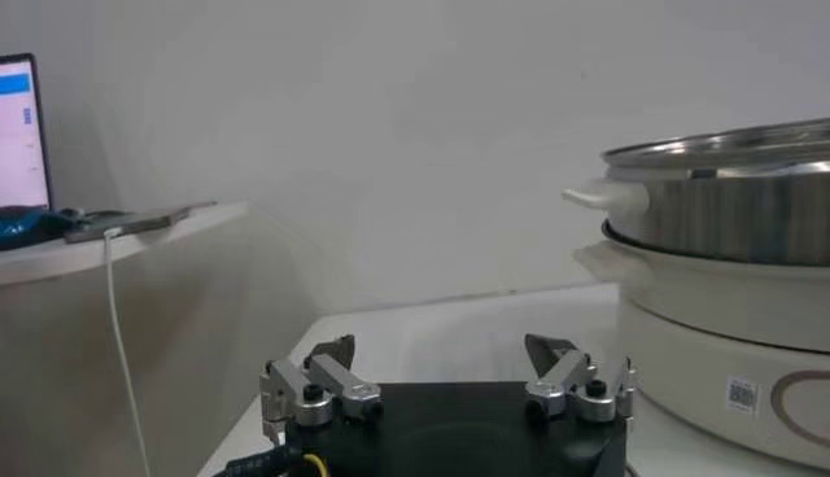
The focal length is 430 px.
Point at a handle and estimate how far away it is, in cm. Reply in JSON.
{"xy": [617, 197], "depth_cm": 32.6}
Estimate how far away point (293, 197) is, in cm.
70.3
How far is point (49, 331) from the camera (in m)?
0.79
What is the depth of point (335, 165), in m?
0.69
